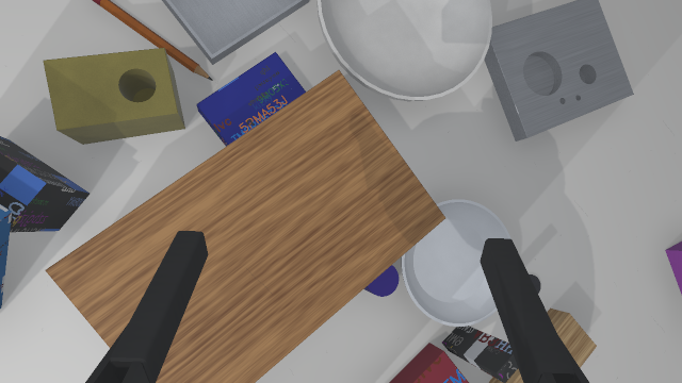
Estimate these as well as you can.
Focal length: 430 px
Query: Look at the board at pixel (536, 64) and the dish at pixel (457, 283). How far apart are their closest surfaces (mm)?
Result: 85
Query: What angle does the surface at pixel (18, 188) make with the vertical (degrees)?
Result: 90
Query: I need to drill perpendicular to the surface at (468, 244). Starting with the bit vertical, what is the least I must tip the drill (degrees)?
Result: 0
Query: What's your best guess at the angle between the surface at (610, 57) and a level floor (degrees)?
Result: 0
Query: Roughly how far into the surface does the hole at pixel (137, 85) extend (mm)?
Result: 45
